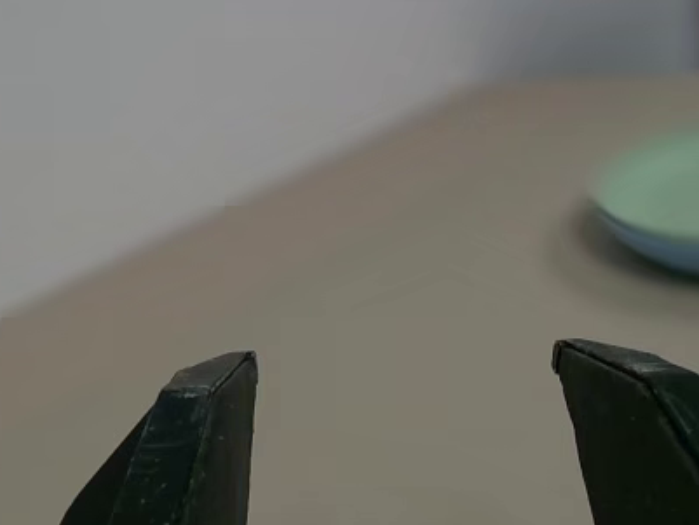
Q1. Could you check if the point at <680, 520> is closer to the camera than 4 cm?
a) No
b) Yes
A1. a)

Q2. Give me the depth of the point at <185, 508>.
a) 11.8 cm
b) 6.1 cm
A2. b)

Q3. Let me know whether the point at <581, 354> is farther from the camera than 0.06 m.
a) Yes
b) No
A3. a)

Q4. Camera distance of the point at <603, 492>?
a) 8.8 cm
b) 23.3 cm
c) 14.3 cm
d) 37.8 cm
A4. a)

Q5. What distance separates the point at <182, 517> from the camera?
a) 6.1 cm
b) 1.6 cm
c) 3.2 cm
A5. a)

